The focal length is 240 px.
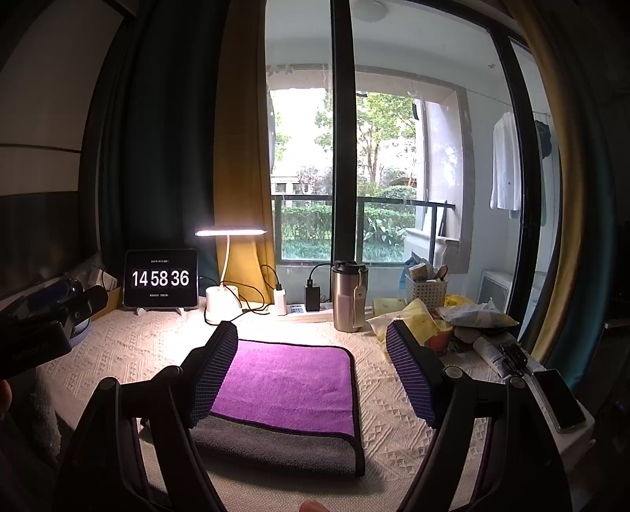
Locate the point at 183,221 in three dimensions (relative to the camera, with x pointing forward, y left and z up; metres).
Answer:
(0.664, 0.391, 0.110)

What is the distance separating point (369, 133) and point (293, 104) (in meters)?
1.33

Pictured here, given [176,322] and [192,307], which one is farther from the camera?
[192,307]

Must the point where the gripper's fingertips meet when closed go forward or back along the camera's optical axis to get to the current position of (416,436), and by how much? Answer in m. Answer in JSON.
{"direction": "forward", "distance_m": 0.112}

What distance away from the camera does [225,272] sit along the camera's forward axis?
2.119 ft

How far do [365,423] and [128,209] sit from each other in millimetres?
887

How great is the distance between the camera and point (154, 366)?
1.225 feet

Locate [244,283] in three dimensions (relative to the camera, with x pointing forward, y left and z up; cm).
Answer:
(67.3, 19.1, -7.5)

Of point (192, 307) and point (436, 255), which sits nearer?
point (192, 307)

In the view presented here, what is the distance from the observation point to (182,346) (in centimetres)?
46.1

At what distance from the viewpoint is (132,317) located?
53.9cm

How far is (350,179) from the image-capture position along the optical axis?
72.5 centimetres

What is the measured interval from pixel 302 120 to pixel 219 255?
87.1 cm

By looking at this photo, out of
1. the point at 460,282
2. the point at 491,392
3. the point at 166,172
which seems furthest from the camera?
the point at 460,282

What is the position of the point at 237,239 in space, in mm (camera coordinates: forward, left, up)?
(628, 198, 48)

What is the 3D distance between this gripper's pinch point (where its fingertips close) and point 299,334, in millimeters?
459

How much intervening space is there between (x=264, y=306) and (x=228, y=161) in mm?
422

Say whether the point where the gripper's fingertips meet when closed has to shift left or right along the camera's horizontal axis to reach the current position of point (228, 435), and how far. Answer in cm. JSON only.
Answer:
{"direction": "left", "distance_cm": 11.0}

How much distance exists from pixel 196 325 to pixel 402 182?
2.30 meters

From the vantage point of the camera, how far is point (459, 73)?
163.3 cm

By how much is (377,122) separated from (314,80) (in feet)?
4.27

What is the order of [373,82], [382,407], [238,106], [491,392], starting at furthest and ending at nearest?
1. [373,82]
2. [238,106]
3. [382,407]
4. [491,392]

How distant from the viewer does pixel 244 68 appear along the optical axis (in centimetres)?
50.2

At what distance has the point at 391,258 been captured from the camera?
2478 mm

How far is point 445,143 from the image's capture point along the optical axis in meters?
2.01

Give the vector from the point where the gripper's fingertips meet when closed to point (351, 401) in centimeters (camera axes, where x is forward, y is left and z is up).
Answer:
(19.9, -6.1, -19.0)

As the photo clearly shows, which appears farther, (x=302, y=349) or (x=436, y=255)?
(x=436, y=255)
